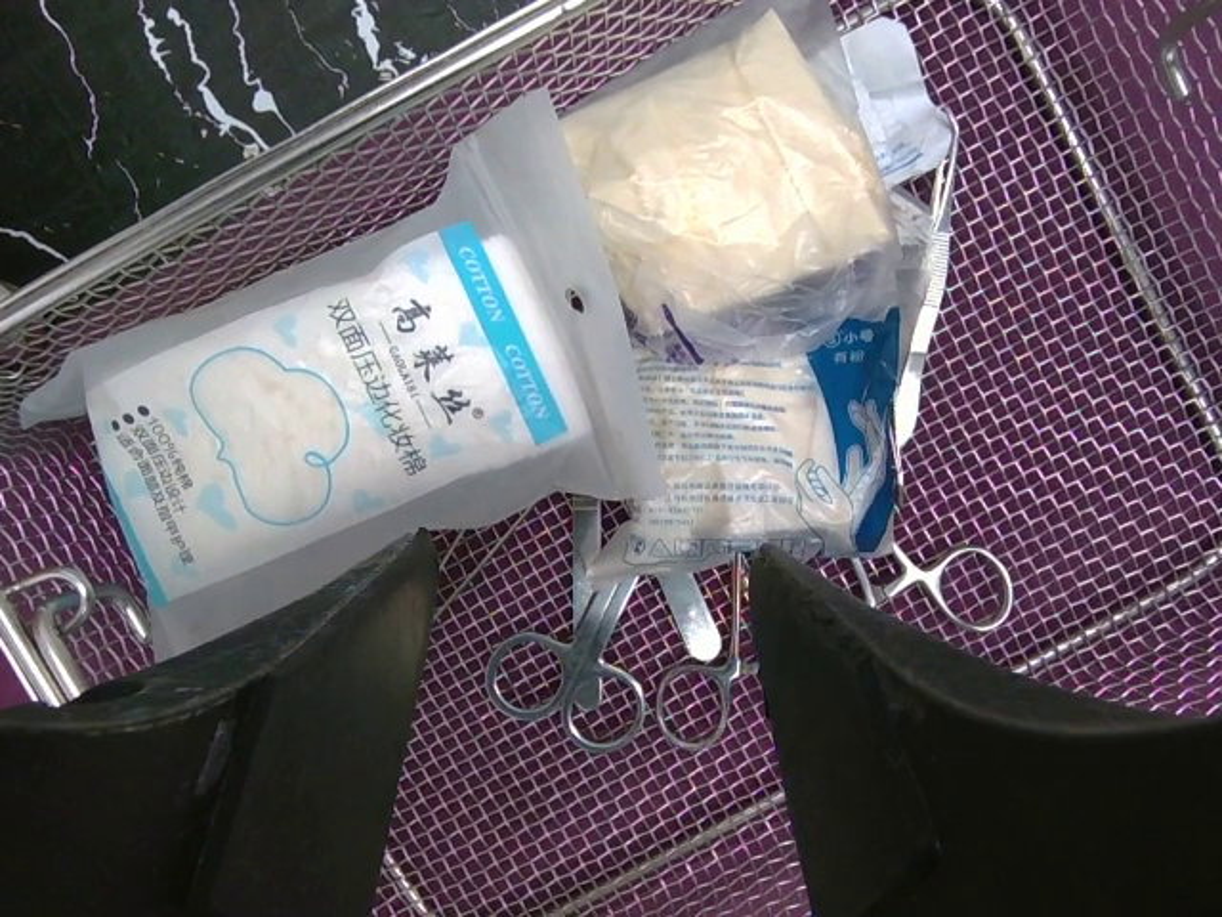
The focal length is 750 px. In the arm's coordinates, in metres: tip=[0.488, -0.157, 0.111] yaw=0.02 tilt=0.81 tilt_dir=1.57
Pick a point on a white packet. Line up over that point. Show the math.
White packet: at (409, 381)
Where the gripper would land: (586, 508)
Gap right in the picture ≈ -0.045 m
Gap up in the picture ≈ 0.037 m
Picture right, in the arm's axes = (cos(yaw), sin(yaw)) = (cos(0.02), sin(0.02)) = (1.000, 0.020)
Picture up, in the arm's axes = (-sin(yaw), cos(yaw)) = (-0.020, 1.000)
Move = gap right · picture right + gap up · picture up = -0.045 · (1.000, 0.020) + 0.037 · (-0.020, 1.000) = (-0.046, 0.036) m
New position = tip + move = (0.488, -0.157) + (-0.046, 0.036) = (0.442, -0.121) m
Length of the move = √((-0.046)² + 0.036²) = 0.058 m
Lined up before the move (within 0.02 m)? 0.058 ≥ 0.02, so no
